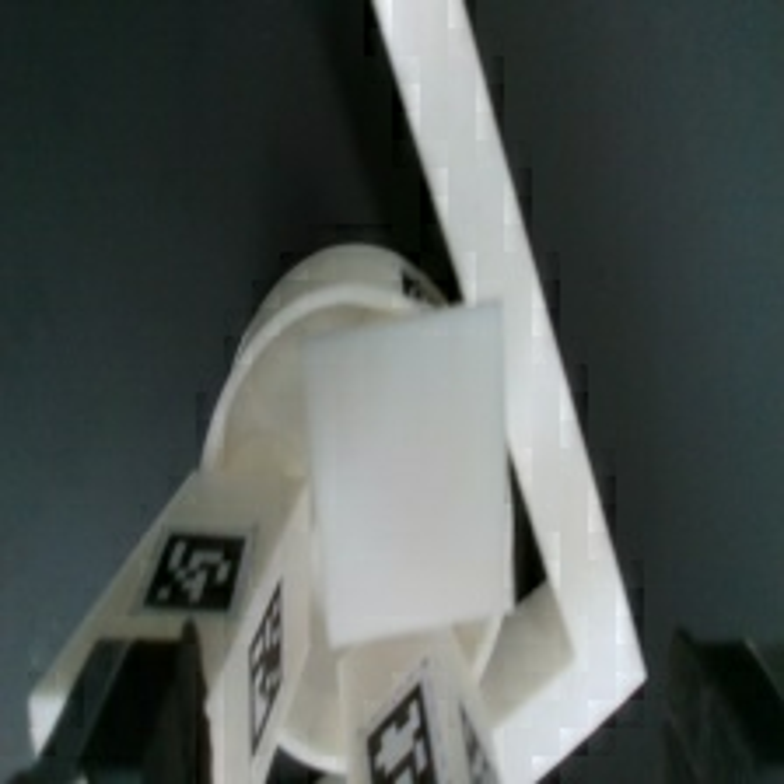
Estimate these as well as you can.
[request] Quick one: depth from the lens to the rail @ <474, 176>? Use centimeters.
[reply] 15.6 centimeters.
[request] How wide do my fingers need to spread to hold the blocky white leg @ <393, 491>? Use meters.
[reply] 0.033 meters.
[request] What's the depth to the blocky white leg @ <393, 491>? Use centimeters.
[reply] 9.6 centimeters.
